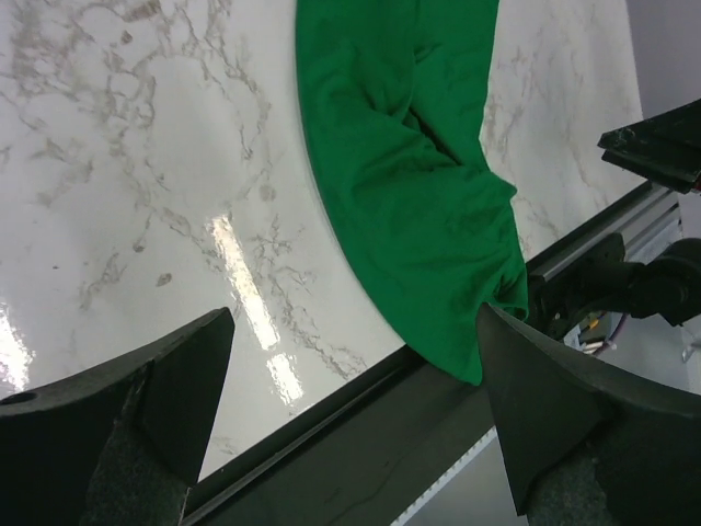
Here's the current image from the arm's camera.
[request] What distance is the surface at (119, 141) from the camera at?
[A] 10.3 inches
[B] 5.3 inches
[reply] [A]
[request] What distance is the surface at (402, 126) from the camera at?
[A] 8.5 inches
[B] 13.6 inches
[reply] [B]
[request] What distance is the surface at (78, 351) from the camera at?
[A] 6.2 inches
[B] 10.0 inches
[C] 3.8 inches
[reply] [B]
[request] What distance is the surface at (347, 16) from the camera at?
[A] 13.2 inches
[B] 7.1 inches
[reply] [A]
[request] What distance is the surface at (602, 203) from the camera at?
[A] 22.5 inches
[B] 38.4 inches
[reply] [A]
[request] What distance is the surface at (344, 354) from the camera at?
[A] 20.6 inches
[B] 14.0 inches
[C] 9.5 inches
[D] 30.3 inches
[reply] [B]
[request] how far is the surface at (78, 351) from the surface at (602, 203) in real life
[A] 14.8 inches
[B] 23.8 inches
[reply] [B]
